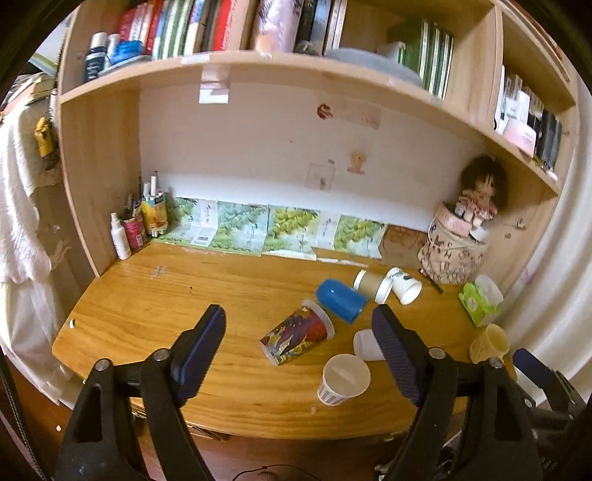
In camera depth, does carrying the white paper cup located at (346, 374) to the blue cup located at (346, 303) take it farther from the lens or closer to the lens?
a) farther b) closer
a)

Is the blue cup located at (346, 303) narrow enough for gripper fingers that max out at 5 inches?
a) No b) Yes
b)

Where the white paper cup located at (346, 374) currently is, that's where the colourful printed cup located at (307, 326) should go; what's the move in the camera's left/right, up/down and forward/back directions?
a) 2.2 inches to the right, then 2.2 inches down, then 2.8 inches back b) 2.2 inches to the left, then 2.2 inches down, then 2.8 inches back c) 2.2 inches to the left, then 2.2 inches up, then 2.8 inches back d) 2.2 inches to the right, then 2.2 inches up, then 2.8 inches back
a)

